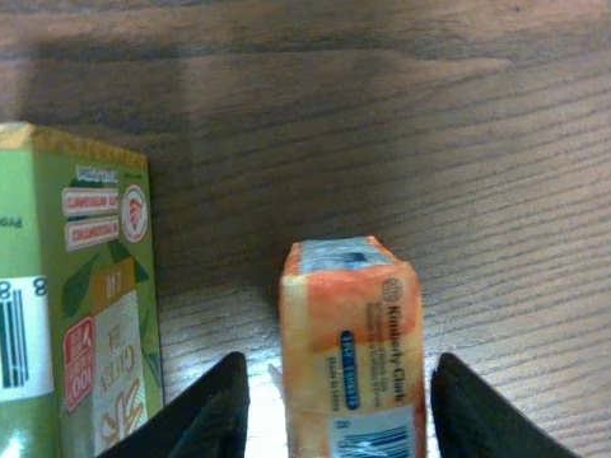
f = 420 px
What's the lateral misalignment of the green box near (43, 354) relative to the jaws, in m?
left by 0.044

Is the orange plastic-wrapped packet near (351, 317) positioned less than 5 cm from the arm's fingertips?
yes

